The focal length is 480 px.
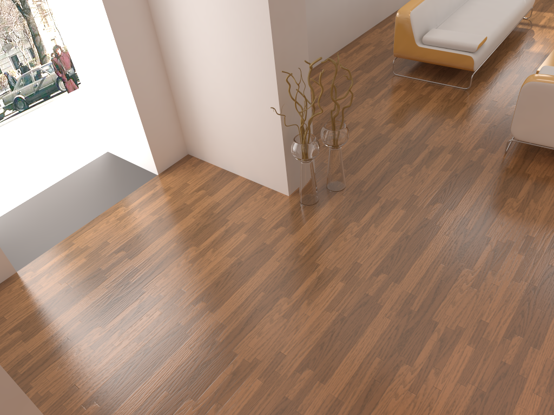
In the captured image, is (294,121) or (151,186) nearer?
(294,121)

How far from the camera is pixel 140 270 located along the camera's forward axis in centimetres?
321

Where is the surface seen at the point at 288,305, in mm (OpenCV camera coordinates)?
(70, 585, 2876)

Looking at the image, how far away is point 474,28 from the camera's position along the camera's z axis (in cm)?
480

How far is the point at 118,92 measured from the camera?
3.68 meters

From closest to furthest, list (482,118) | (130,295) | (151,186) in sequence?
(130,295) → (151,186) → (482,118)

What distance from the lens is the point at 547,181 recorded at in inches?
137

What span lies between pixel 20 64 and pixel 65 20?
5.61 feet

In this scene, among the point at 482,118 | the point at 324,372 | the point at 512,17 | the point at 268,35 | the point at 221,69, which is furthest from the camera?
the point at 512,17

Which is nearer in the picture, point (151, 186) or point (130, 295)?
point (130, 295)

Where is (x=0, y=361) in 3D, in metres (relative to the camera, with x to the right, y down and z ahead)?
(-1.60, 0.89, 2.77)

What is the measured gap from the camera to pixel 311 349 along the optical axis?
2632mm

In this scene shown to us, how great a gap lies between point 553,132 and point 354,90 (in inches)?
76.5

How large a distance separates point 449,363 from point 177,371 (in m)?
1.44

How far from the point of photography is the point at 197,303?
295cm

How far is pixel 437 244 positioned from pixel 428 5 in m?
2.81

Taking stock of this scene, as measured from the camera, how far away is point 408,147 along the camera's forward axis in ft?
13.1

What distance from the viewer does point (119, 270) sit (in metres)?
3.23

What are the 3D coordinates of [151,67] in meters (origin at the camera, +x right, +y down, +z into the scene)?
(-0.94, -1.05, 3.61)

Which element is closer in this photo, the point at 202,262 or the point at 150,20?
the point at 202,262

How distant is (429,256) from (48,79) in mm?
4393

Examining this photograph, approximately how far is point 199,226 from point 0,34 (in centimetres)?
304

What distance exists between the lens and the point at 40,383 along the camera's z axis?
2.63m
